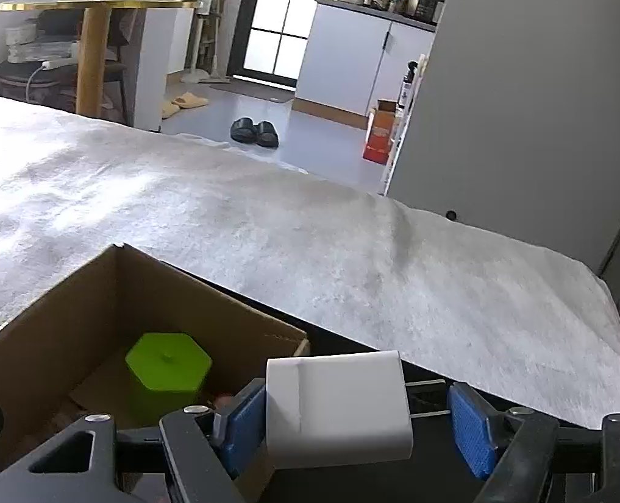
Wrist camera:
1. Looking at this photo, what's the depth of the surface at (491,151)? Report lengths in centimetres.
Looks like 133.8 cm.
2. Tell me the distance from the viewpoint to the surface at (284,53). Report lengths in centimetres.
The camera is 276.1 cm from the surface at (284,53).
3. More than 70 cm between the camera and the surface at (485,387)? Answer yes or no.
no
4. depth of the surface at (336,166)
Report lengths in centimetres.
About 188.5 cm from the camera.
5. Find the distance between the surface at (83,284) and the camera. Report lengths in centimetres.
That's 24.4 cm.
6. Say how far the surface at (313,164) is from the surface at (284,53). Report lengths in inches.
~52.0 in
